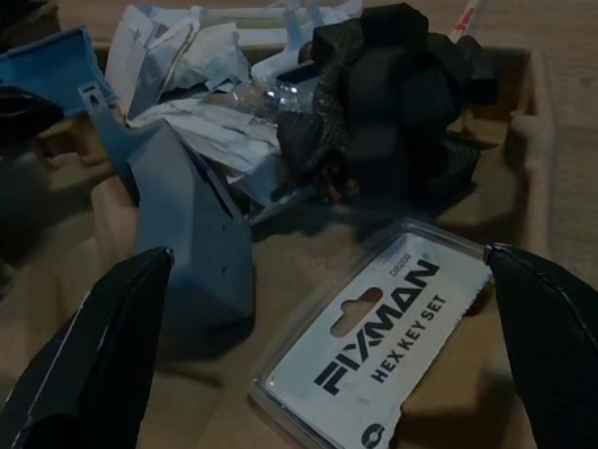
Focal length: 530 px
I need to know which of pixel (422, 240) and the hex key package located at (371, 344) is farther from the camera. pixel (422, 240)
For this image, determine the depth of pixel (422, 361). 0.179 m
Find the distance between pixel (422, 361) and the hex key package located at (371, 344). 0.019 m
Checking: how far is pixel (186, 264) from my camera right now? 0.179 m
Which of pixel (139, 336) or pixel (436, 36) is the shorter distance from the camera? pixel (139, 336)
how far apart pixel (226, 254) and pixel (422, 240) 0.082 m
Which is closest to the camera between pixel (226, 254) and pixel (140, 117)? pixel (226, 254)
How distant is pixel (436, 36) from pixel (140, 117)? 0.167 m
